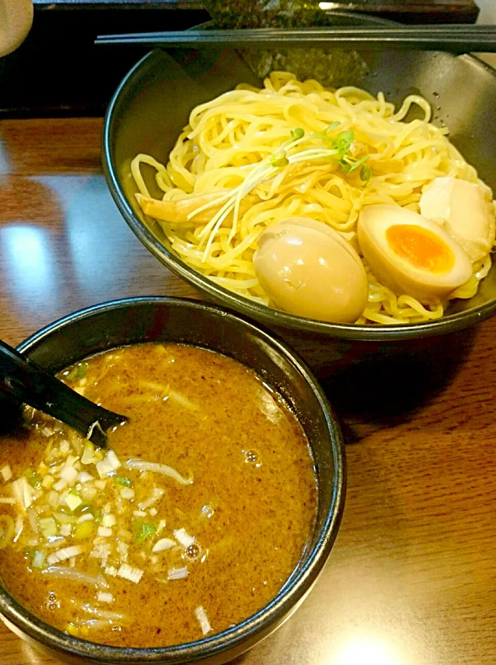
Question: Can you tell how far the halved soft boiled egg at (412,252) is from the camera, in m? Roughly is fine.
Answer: Approximately 0.39m.

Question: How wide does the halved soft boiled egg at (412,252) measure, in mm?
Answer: My estimate is 35mm.

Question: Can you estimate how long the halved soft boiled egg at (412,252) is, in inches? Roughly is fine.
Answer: Around 2in, longest side.

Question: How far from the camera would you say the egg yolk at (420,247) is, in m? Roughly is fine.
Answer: Looks like 0.39m.

